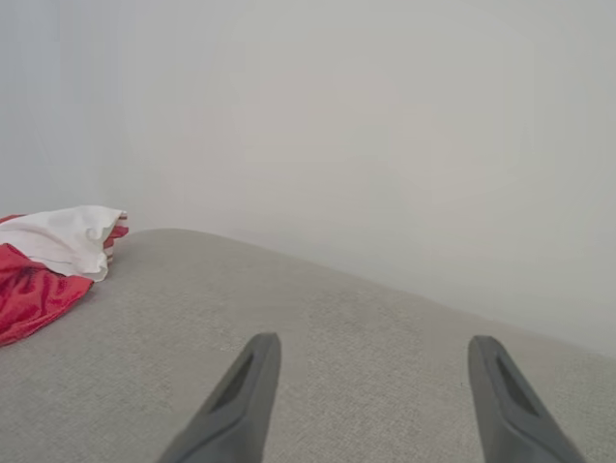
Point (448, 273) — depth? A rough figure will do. I'd estimate 58 centimeters.
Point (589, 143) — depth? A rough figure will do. I'd estimate 44 centimeters.
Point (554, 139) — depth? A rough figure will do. I'd estimate 46 centimeters.
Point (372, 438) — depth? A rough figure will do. I'd estimate 29 centimeters.
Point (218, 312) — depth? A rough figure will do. I'd estimate 45 centimeters.
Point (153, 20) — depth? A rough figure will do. I'd estimate 72 centimeters.
